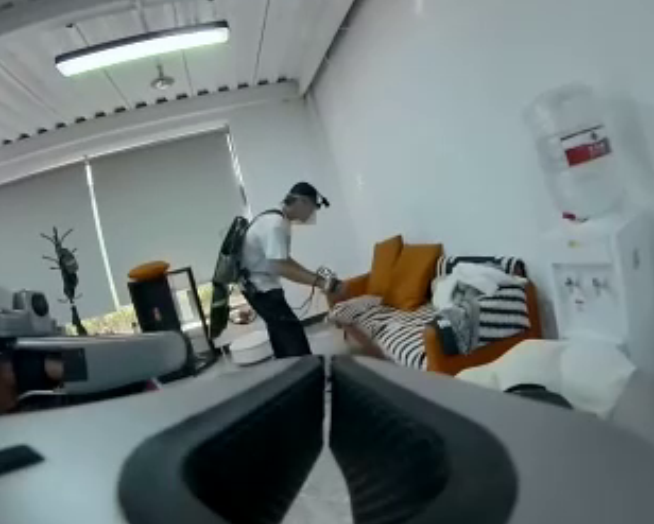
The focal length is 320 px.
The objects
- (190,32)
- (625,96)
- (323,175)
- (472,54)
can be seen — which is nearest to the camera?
(625,96)

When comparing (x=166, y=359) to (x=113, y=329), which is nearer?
(x=166, y=359)

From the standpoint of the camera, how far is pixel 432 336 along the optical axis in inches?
53.06

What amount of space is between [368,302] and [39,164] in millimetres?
3709

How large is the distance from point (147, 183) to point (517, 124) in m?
3.452

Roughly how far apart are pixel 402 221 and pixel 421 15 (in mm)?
1529

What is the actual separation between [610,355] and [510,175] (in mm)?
952

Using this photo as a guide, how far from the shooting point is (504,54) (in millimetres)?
1143

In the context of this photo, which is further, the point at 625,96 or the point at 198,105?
the point at 198,105

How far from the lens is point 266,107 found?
334.5cm

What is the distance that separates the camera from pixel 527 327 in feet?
4.566

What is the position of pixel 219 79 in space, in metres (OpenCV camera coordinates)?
(-1.133, -1.845, 2.868)

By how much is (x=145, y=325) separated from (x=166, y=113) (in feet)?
7.128

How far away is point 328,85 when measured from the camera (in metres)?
2.973

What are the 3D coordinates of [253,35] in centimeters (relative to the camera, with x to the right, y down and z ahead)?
(-64.7, -190.7, 226.2)

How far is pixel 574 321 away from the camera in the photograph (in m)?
1.015

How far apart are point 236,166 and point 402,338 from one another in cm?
258.7

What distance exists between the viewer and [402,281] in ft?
7.399

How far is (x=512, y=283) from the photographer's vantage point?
1.437m

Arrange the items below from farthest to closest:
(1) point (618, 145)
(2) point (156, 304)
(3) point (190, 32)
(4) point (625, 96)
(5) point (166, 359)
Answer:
(2) point (156, 304)
(3) point (190, 32)
(1) point (618, 145)
(4) point (625, 96)
(5) point (166, 359)

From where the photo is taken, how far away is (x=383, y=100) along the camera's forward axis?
218.8 centimetres

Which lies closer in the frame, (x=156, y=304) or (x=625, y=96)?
(x=625, y=96)

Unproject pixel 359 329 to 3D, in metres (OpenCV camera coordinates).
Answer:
(0.221, 0.465, 2.203)
